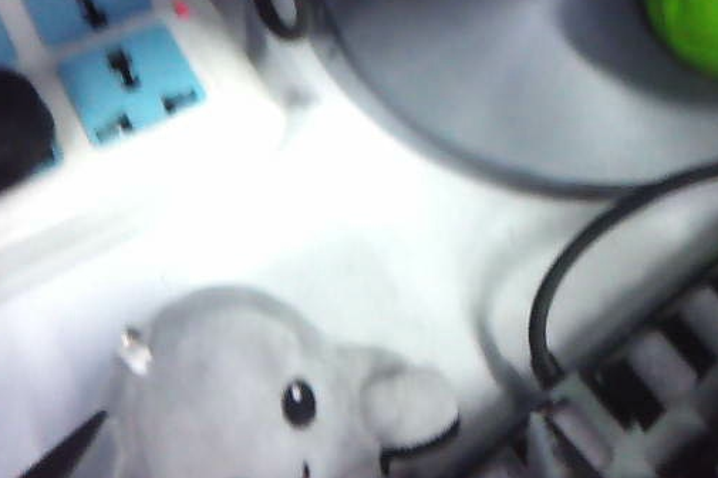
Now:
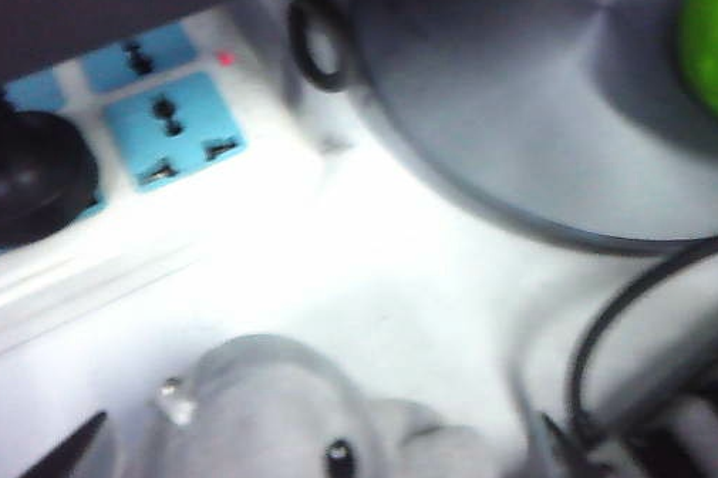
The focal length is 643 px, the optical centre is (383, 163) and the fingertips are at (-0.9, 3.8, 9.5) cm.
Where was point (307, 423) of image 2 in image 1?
[264, 366]
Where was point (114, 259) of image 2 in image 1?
[74, 216]
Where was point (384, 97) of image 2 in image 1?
[349, 47]
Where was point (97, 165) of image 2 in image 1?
[52, 121]
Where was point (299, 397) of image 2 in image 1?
[256, 341]
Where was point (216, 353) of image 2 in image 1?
[178, 304]
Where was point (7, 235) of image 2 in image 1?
out of view
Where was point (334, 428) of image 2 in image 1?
[293, 370]
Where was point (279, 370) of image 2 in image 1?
[235, 315]
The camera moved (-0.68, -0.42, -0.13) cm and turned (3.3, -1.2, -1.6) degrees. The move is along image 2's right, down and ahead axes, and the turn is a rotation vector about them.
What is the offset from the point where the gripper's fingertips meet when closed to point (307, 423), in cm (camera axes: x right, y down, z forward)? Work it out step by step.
Match in image 1: (264, 366)
Lens distortion: small
Corrected for the turn = (264, 366) rotated by (-3.3, 1.2, 1.6) degrees = (269, 403)
Parallax in x = 269 - 307 = -38 px
Pixels from centre = 269 - 383 = -114 px
Depth = (focal length · move right - pixels from centre · move ahead) / parallax = (643 · (-0.68) - (-114) · (-0.13)) / (-38) = (-437.24 - 14.82) / (-38) = -452.06 / (-38) = 11.9 cm
Right of the camera = (x - centre x) · depth / focal length = (307 - 383) · 11.9 / 643 = -1.4 cm
Down from the camera = (y - centre y) · depth / focal length = (423 - 163) · 11.9 / 643 = 4.8 cm
Offset = (right, down, depth) - fingertips = (-1.4, 4.8, 11.9) - (-0.9, 3.8, 9.5) = (-0.5, 1.0, 2.4) cm
Between the fingers? no
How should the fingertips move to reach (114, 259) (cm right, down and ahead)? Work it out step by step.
Match in image 1: (74, 216)
Lens distortion: small
Corrected for the turn = (74, 216) rotated by (-3.3, 1.2, 1.6) degrees = (87, 244)
Parallax in x = 87 - 114 = -27 px
Pixels from centre = 87 - 383 = -296 px
Depth = (focal length · move right - pixels from centre · move ahead) / parallax = (643 · (-0.68) - (-296) · (-0.13)) / (-27) = (-437.24 - 38.48) / (-27) = -475.72 / (-27) = 17.6 cm
Right of the camera = (x - centre x) · depth / focal length = (114 - 383) · 17.6 / 643 = -7.4 cm
Down from the camera = (y - centre y) · depth / focal length = (259 - 163) · 17.6 / 643 = 2.6 cm
Offset = (right, down, depth) - fingertips = (-7.4, 2.6, 17.6) - (-0.9, 3.8, 9.5) = (-6.5, -1.2, 8.1) cm
Between the fingers? no
